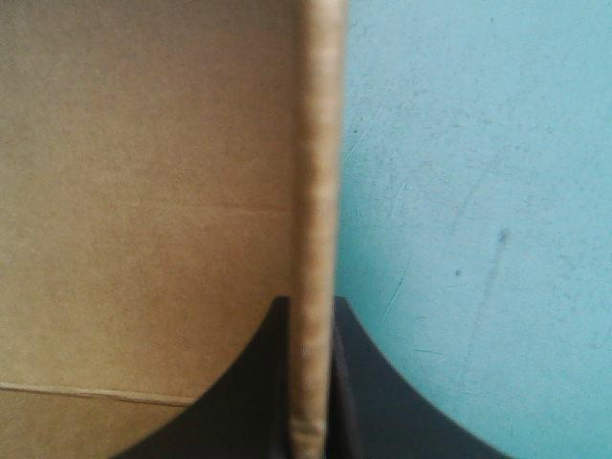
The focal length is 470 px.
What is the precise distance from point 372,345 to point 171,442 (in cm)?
4.5

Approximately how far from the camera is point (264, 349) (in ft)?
0.301

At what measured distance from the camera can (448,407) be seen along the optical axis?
0.306 metres

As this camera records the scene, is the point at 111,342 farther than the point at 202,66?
Yes

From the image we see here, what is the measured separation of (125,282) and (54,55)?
0.079 meters

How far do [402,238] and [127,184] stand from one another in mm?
202

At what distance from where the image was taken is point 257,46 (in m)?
0.147

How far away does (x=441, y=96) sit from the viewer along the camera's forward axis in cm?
32.1

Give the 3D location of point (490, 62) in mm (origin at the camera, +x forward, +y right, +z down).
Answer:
(319, 124, -97)

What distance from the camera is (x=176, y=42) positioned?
0.148 metres

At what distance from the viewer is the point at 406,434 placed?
0.214 ft

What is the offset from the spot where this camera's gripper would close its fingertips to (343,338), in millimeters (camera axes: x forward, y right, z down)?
(-25, 7, -5)

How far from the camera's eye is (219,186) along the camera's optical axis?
0.522ft

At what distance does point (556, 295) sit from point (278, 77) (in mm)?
250

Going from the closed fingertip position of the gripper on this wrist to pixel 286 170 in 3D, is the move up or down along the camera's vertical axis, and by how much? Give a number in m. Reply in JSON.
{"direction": "up", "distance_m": 0.044}

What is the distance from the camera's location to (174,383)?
0.601ft

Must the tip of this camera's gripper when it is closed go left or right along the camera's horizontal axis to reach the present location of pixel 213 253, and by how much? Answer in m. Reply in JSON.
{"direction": "left", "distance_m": 0.033}

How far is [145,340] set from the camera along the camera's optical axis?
178 millimetres

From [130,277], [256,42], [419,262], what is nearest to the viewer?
[256,42]

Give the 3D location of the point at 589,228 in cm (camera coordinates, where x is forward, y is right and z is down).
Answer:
(30.6, 18.3, 1.3)

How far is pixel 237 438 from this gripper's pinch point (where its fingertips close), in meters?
0.060

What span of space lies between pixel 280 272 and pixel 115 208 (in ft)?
0.200

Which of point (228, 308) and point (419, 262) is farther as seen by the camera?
point (419, 262)

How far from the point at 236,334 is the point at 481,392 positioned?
0.202 metres

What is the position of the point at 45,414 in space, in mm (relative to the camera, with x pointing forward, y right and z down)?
(187, -101, 81)

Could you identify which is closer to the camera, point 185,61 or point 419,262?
point 185,61

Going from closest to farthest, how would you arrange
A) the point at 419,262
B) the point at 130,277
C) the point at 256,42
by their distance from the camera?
1. the point at 256,42
2. the point at 130,277
3. the point at 419,262
